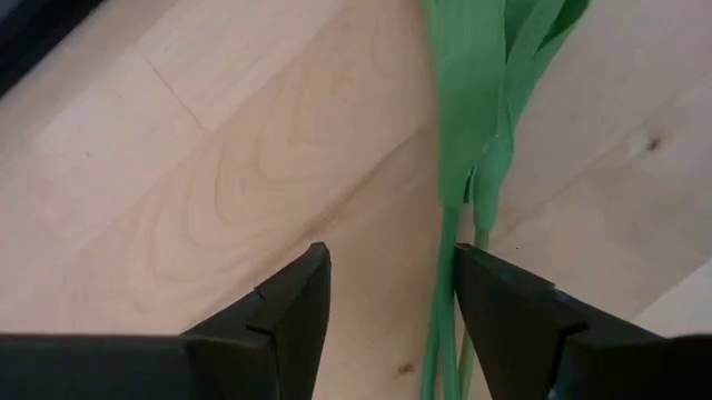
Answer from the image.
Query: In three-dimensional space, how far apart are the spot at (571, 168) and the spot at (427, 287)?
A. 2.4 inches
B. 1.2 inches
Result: A
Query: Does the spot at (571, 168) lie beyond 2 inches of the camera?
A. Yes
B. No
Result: A
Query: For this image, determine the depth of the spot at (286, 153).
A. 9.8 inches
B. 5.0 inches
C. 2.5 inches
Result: B
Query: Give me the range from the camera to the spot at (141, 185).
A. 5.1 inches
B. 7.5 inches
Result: A
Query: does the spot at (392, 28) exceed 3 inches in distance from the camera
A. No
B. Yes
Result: B
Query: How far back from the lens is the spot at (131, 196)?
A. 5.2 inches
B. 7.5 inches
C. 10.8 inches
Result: A
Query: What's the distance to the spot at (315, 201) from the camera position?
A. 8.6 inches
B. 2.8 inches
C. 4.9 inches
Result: C
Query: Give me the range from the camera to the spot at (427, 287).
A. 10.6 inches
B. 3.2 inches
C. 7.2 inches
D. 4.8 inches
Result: D
